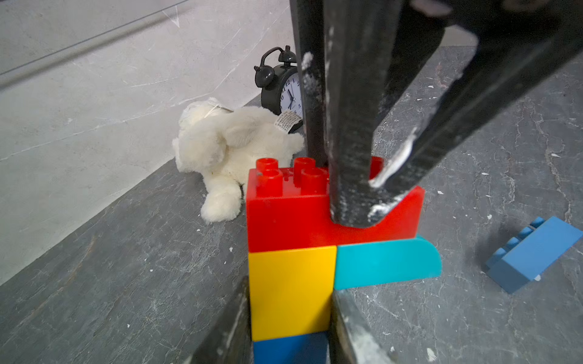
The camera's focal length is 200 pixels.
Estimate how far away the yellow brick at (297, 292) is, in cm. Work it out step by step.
Physical size ~ 3.0 cm
Edges: (250, 295), (332, 291)
Size in pixels = sqrt((332 - 250)**2 + (295 - 291)**2) = 82 px
Depth = focal length * physical size / size in pixels = 200 * 3.0 / 82 = 7.3 cm
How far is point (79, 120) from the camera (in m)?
0.36
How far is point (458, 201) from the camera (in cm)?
23.2
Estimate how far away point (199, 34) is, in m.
0.45
